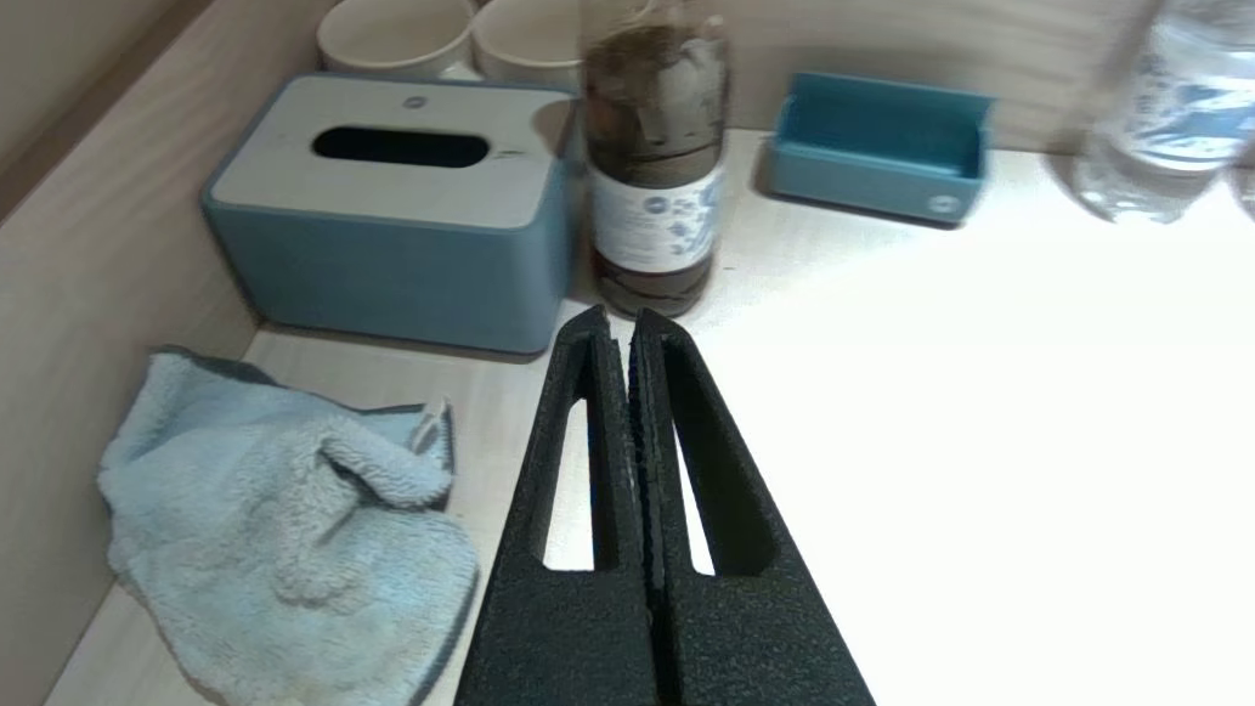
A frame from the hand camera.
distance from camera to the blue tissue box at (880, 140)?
It's about 0.456m away.
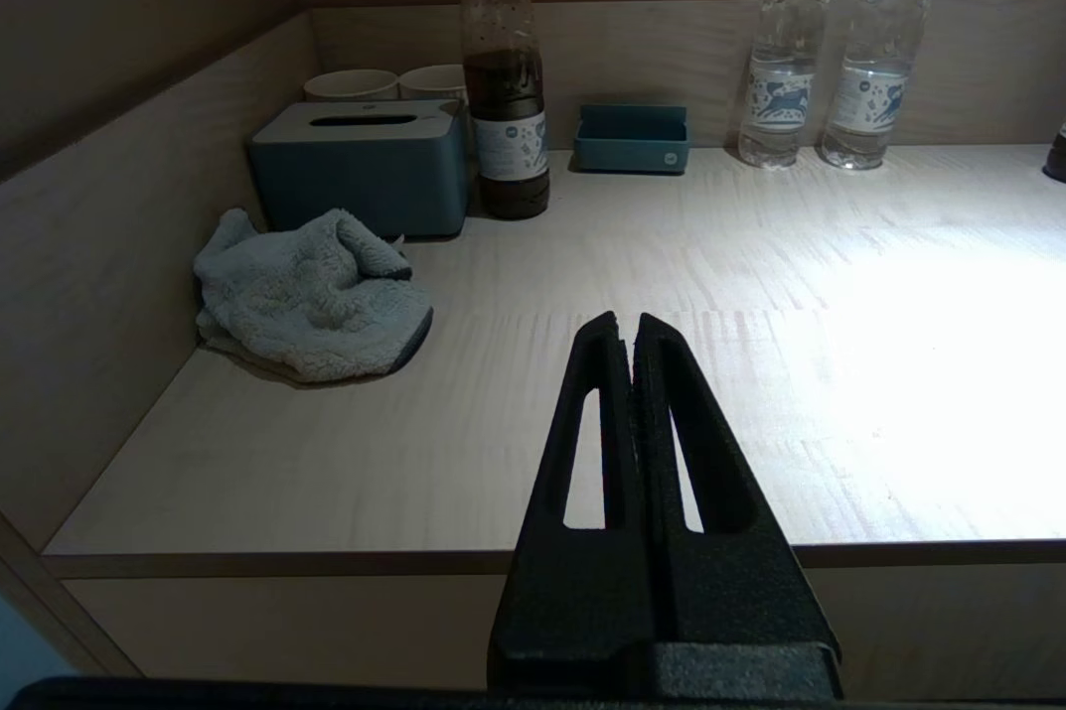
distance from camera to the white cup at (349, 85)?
It's about 0.620m away.
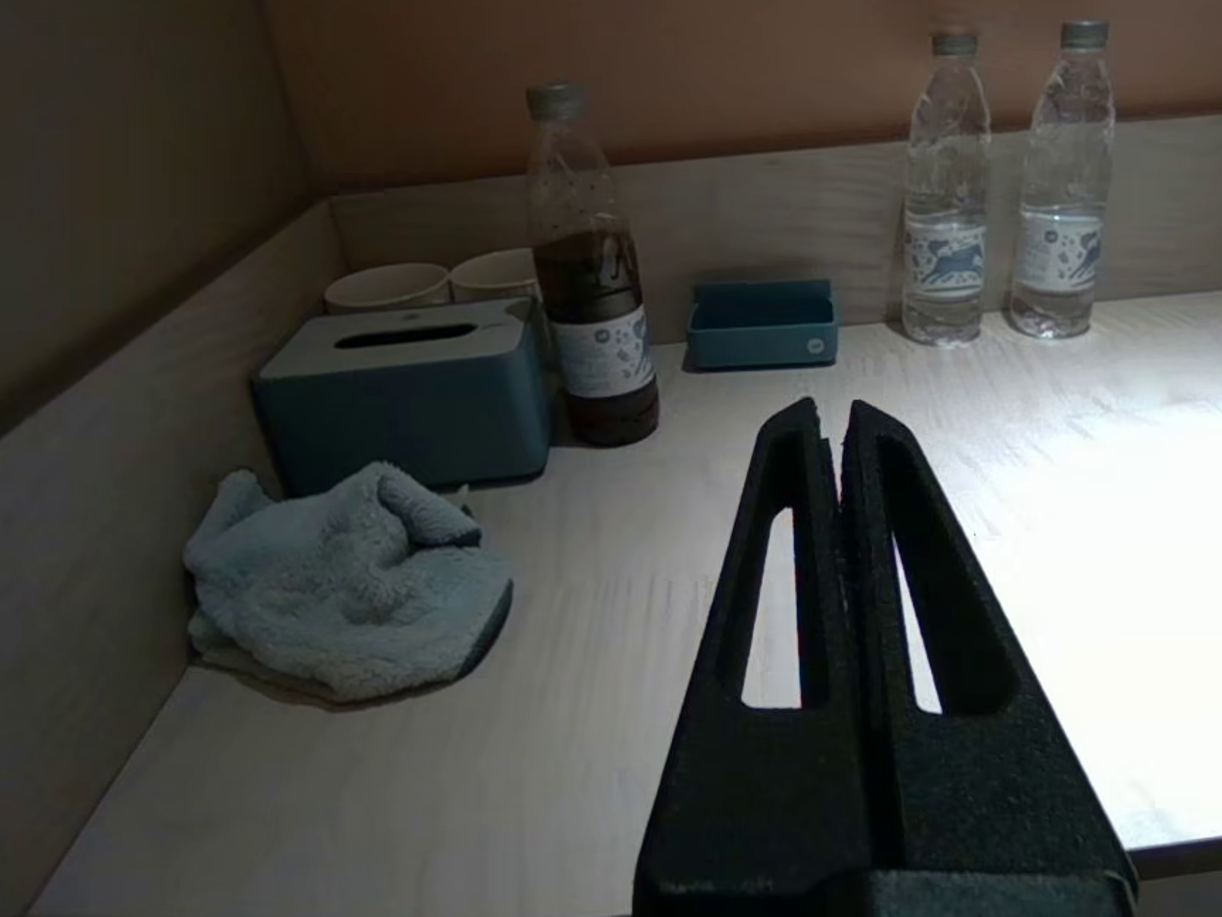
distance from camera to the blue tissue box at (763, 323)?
It's about 0.730m away.
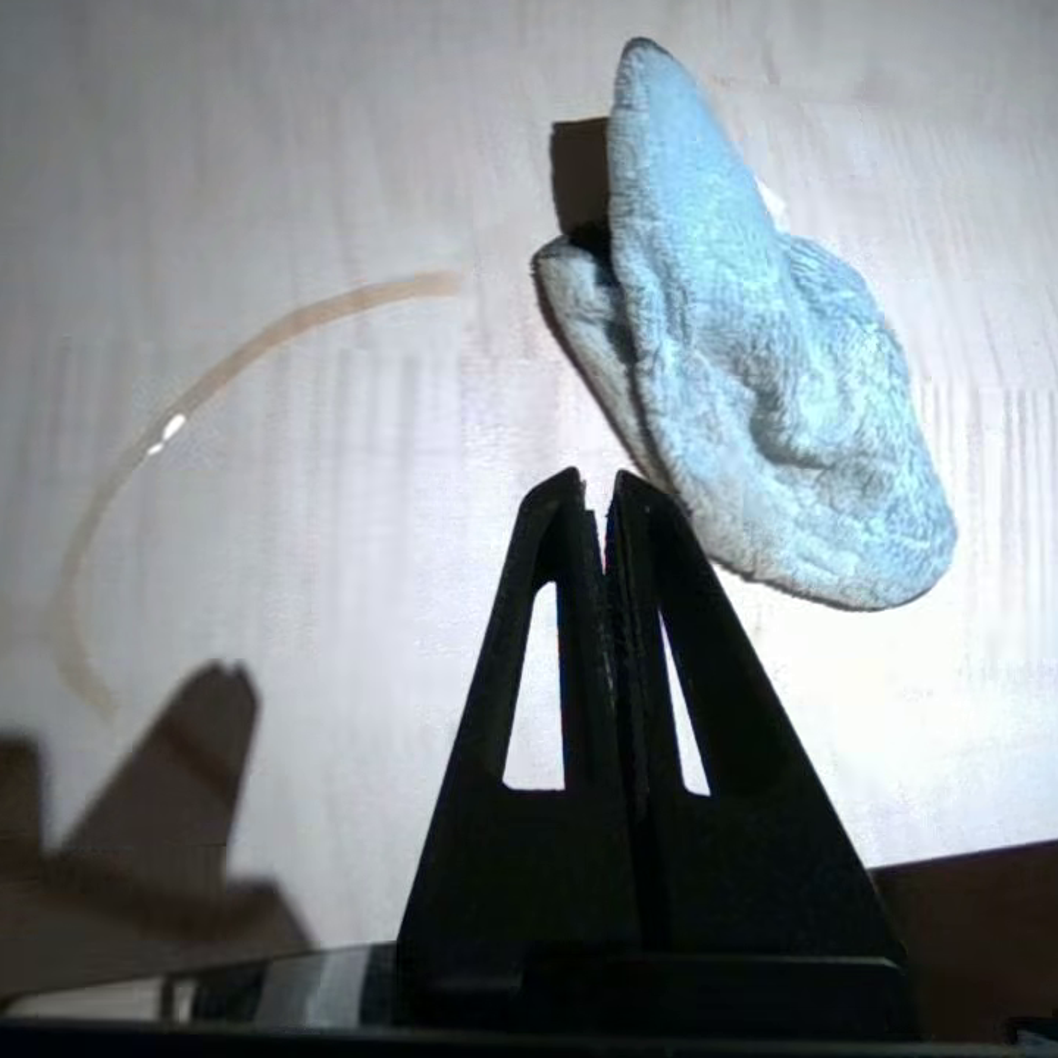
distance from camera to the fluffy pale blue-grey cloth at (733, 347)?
It's about 0.329m away.
